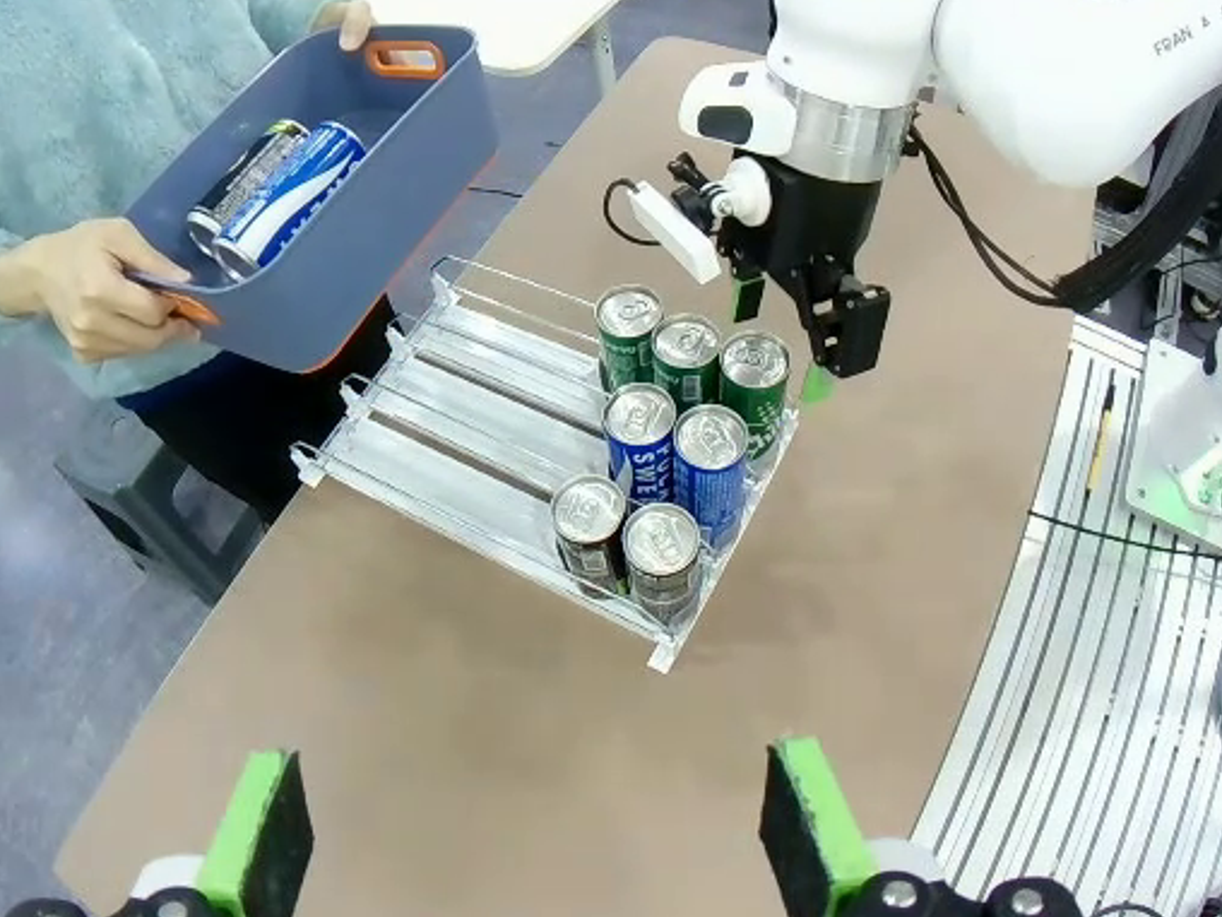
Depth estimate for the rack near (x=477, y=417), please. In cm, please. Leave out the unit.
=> 78.2
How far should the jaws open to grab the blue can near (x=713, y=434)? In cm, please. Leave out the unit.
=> 5.0
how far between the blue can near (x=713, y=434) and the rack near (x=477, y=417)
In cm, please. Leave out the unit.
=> 26.7
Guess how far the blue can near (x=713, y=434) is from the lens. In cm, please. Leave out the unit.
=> 58.0
